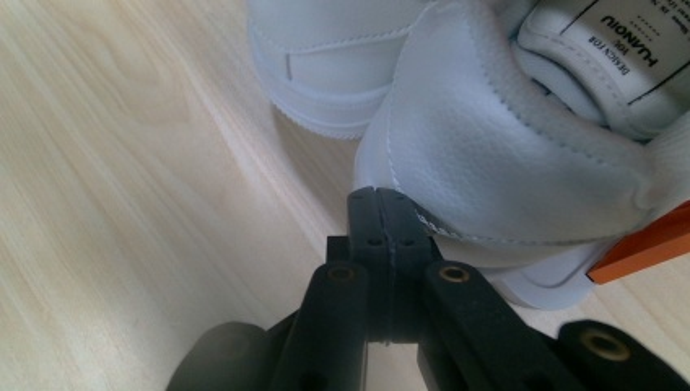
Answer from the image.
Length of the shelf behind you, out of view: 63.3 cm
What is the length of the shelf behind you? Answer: The shelf behind me is 63.3 cm long.
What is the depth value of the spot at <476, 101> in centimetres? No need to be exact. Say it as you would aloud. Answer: Seven centimetres
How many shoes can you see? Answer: I can see two shoes.
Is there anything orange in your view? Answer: Yes, at the right edge.
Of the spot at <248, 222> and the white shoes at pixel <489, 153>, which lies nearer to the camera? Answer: The white shoes at pixel <489, 153>
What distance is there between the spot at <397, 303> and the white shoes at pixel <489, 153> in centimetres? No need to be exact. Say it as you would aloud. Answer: Four centimetres
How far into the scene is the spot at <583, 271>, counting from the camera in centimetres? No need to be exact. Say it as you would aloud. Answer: Sixteen centimetres
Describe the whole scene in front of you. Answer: Two white shoes sit on a pale surface with a wood-grain pattern, and part of an orange object shows at the right edge. My black gripper reaches in from the bottom, with its fingers together near the heel of one shoe.
